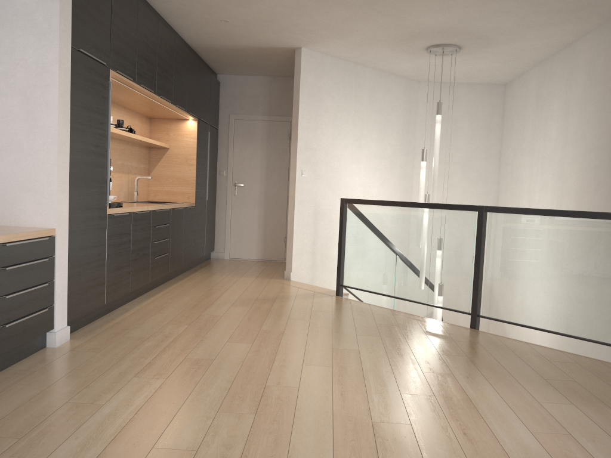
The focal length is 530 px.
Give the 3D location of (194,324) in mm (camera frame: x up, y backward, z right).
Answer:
(-727, -4044, -846)

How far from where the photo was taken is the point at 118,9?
4046mm

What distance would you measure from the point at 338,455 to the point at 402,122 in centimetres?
594

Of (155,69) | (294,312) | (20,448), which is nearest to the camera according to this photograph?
(20,448)

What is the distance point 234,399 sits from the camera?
263 centimetres

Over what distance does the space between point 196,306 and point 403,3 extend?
10.4ft

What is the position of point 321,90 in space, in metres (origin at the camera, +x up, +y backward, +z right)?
(1.66, -6.32, 0.19)

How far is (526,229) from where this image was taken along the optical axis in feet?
13.0

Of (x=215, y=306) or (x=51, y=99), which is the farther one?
(x=215, y=306)

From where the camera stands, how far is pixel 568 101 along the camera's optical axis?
5.46 m

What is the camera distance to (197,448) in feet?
6.96

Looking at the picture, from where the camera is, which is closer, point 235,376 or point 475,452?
point 475,452

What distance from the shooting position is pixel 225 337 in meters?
3.71

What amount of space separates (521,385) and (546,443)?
743 mm

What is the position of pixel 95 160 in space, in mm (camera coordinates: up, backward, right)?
(489, -3786, -1501)

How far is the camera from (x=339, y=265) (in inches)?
212

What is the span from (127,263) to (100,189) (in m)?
0.83

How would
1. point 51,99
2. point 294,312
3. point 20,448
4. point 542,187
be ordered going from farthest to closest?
point 542,187 > point 294,312 > point 51,99 > point 20,448

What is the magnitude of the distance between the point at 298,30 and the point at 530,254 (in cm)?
321

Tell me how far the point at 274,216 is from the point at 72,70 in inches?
182

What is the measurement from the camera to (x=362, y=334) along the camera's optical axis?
13.0 feet

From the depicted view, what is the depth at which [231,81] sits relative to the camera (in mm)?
7713
